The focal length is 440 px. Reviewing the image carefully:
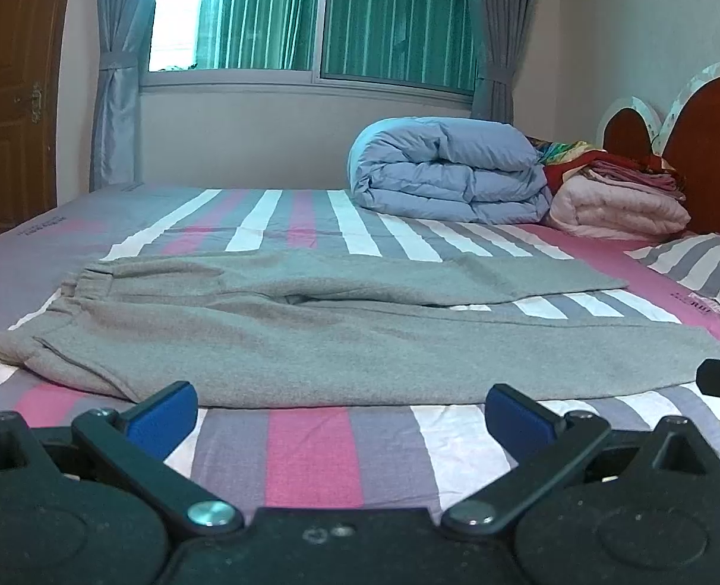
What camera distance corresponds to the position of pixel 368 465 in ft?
0.83

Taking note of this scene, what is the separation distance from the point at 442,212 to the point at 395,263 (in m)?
0.47

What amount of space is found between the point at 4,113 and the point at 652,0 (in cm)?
286.0

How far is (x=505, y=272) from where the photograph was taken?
2.206 feet

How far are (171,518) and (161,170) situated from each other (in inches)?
76.62

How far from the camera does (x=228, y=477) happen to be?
0.746 ft

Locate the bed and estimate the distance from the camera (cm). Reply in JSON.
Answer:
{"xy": [306, 449], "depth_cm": 25.9}

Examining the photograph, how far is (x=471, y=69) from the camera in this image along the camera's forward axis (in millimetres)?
1927

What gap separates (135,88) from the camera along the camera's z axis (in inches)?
60.16

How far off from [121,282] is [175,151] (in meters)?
1.47

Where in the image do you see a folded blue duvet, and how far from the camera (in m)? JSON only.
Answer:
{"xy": [448, 169], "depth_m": 1.089}

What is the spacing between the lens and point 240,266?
0.57 meters

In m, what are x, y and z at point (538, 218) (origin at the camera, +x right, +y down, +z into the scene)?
(0.495, -0.203, 1.139)

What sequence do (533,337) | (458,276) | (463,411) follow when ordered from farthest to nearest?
(458,276) > (533,337) > (463,411)

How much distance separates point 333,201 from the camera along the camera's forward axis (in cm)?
122.0

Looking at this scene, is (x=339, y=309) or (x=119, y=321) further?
(x=339, y=309)

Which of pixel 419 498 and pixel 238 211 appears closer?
pixel 419 498

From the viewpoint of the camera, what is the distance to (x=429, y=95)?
6.242 feet

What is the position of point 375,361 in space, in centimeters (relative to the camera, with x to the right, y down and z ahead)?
(1.3, 5.9, 37.3)
